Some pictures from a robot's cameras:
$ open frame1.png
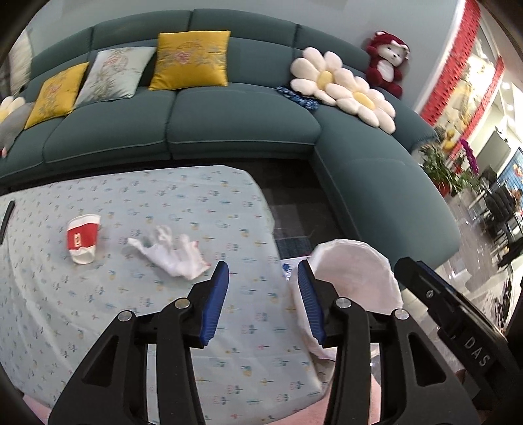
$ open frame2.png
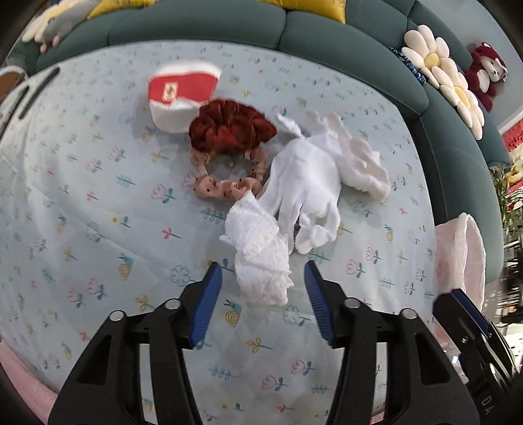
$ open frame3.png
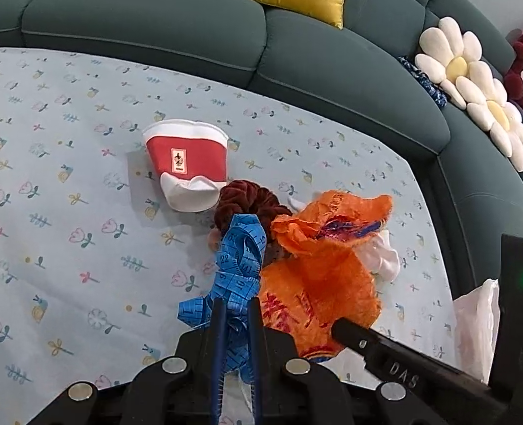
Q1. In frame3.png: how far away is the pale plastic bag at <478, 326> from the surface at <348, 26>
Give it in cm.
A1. Roughly 118.4 centimetres.

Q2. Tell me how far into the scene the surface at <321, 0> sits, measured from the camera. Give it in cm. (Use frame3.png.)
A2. Roughly 88.7 centimetres.

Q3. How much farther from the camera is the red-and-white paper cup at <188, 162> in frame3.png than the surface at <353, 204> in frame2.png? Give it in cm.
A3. 8.5 centimetres.

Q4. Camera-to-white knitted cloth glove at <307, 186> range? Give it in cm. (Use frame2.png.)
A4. Roughly 16.3 centimetres.

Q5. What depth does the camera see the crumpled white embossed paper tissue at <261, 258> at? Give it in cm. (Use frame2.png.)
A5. Roughly 13.3 centimetres.

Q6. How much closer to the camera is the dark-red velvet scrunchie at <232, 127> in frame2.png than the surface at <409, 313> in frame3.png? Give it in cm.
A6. 17.3 centimetres.

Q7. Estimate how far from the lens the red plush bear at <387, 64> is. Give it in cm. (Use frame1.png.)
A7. Roughly 110.7 centimetres.

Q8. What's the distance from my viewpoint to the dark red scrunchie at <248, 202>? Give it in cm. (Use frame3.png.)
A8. Roughly 26.9 centimetres.

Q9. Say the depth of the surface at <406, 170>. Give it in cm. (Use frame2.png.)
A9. Roughly 24.7 centimetres.

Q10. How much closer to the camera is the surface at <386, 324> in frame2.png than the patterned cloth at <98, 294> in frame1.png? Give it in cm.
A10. 17.7 centimetres.

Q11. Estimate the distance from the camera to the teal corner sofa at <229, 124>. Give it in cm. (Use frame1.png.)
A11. Roughly 76.1 centimetres.

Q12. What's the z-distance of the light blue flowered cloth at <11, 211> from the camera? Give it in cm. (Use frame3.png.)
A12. Roughly 21.1 centimetres.

